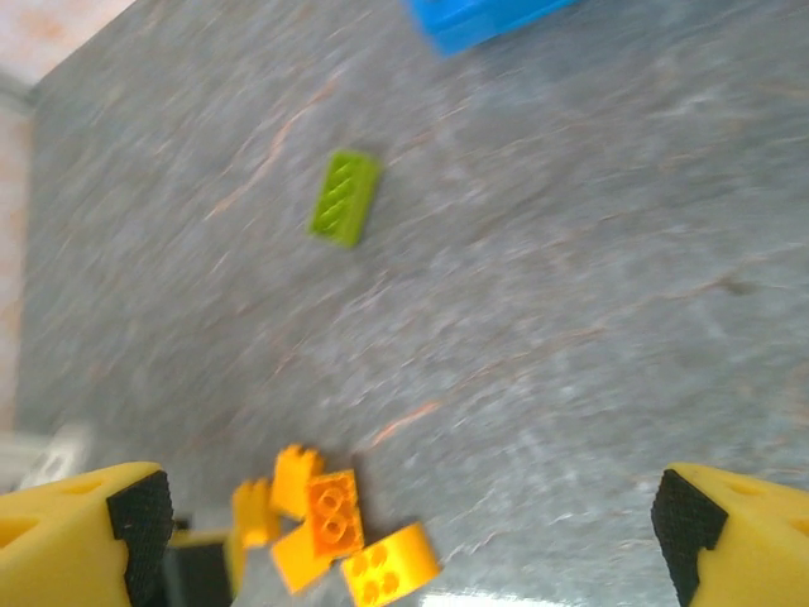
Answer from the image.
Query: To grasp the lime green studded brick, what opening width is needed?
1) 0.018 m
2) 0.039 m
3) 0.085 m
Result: 2
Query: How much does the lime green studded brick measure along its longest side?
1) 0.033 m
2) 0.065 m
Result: 2
